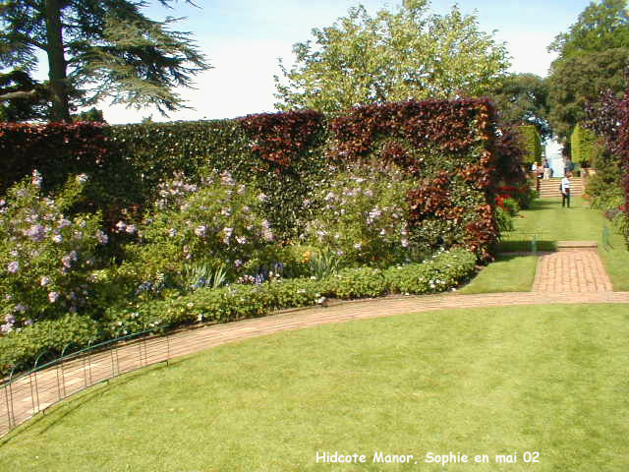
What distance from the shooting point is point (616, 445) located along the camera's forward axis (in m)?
3.64

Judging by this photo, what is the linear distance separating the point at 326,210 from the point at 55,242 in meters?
4.63

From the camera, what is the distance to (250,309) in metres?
7.77

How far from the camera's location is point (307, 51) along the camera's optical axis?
25.5 m

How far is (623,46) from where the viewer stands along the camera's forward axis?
1996 inches

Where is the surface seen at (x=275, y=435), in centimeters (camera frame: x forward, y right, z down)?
(403, -29, 148)

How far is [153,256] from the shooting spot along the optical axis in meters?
8.83

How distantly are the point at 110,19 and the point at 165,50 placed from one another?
1.87m

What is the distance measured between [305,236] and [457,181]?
10.4ft

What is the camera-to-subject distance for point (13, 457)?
3951 mm

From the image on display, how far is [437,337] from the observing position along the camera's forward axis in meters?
6.25

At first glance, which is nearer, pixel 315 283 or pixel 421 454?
pixel 421 454

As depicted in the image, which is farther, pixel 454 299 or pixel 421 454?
pixel 454 299

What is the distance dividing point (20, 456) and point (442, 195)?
845cm

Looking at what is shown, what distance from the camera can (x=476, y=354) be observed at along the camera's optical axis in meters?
5.61

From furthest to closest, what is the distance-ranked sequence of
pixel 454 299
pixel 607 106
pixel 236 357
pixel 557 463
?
pixel 607 106, pixel 454 299, pixel 236 357, pixel 557 463

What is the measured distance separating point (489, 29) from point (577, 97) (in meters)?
25.7

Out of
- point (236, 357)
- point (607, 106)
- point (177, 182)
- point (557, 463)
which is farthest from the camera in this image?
point (607, 106)

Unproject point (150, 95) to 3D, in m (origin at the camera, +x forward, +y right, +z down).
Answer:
(16.45, -4.97, -4.25)

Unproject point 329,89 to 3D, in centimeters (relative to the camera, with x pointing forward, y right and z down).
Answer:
(2362, 66, -636)

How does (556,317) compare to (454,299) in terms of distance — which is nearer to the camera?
(556,317)

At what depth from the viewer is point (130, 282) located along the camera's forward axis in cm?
823

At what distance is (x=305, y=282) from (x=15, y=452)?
4.95 meters
